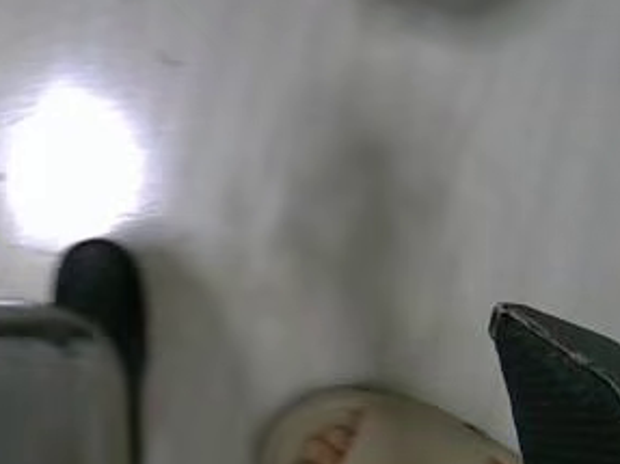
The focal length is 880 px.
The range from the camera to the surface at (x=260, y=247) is 62.0 centimetres.
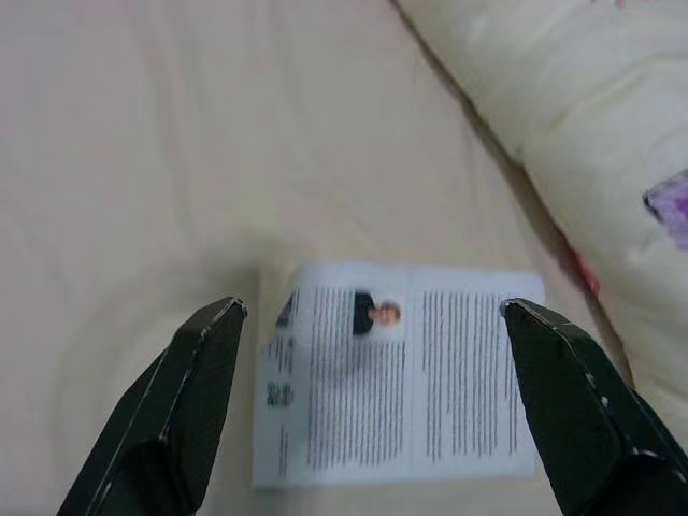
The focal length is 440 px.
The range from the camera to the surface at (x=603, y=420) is 7.1 centimetres.
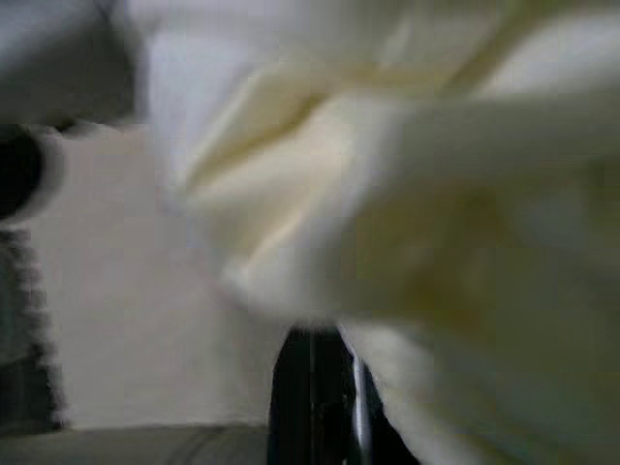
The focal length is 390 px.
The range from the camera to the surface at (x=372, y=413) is 6.4 centimetres.
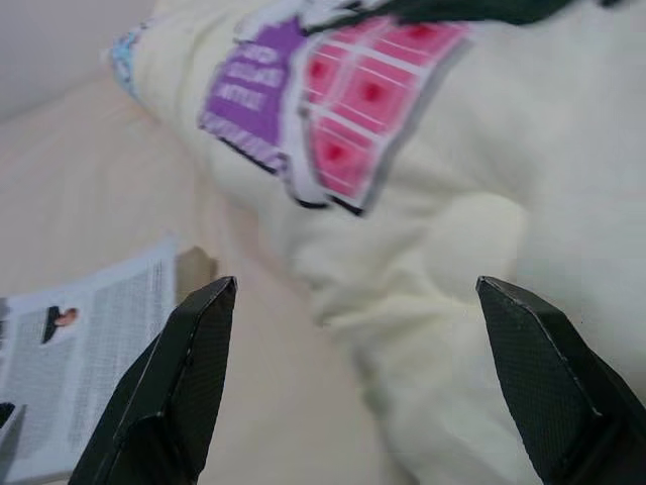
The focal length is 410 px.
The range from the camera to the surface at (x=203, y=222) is 34.2 centimetres.
